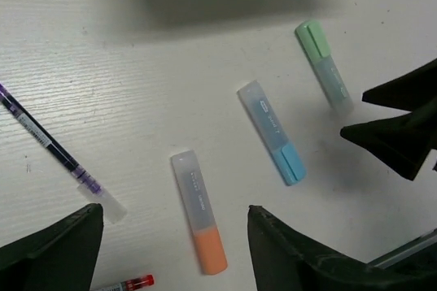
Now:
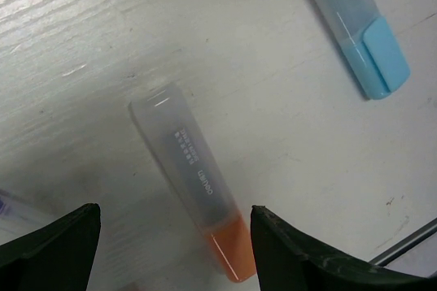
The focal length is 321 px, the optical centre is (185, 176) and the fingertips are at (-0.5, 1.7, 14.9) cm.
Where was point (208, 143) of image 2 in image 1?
[205, 184]
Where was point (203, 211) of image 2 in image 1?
[197, 219]
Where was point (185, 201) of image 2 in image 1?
[188, 212]
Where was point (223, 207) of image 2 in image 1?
[208, 219]
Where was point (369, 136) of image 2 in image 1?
[289, 207]
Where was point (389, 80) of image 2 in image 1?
[296, 174]
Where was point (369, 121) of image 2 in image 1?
[289, 198]
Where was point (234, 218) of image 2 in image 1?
[213, 228]
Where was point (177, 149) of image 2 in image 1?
[190, 181]
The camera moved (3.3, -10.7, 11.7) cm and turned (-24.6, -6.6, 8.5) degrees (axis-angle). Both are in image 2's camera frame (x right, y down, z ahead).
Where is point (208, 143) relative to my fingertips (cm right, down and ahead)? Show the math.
Match in image 1: (205, 184)
Lens distortion: small
Corrected for the turn = (205, 184) rotated by (24.6, 6.6, -8.5) degrees = (237, 31)
Shift in y = 31 − 143 = -112 px
Pixels from centre = 31 − 176 = -145 px
Depth = (focal length × move down − pixels from centre × move ahead) / shift = (321 × (-10.7) − (-145) × 11.7) / (-112) = (-3434.7 − (-1696.5)) / (-112) = -1738.2 / (-112) = 15.5 cm
Right of the camera = (x − centre x) × depth / focal length = (208 − 185) × 15.5 / 321 = 1.1 cm
Down from the camera = (y − centre y) × depth / focal length = (143 − 176) × 15.5 / 321 = -1.6 cm
From the fingertips = (right, down, depth) − fingertips = (1.1, -1.6, 15.5) − (-0.5, 1.7, 14.9) = (1.6, -3.3, 0.6) cm
Between the fingers? no
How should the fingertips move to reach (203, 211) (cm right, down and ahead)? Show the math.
Match in image 1: (197, 219)
Lens distortion: small
Corrected for the turn = (197, 219) rotated by (24.6, 6.6, -8.5) degrees = (232, 73)
Shift in y = 73 − 211 = -138 px
Pixels from centre = 73 − 176 = -103 px
Depth = (focal length × move down − pixels from centre × move ahead) / shift = (321 × (-10.7) − (-103) × 11.7) / (-138) = (-3434.7 − (-1205.1)) / (-138) = -2229.6 / (-138) = 16.2 cm
Right of the camera = (x − centre x) × depth / focal length = (203 − 185) × 16.2 / 321 = 0.9 cm
Down from the camera = (y − centre y) × depth / focal length = (211 − 176) × 16.2 / 321 = 1.8 cm
From the fingertips = (right, down, depth) − fingertips = (0.9, 1.8, 16.2) − (-0.5, 1.7, 14.9) = (1.4, 0.1, 1.3) cm
Between the fingers? maybe
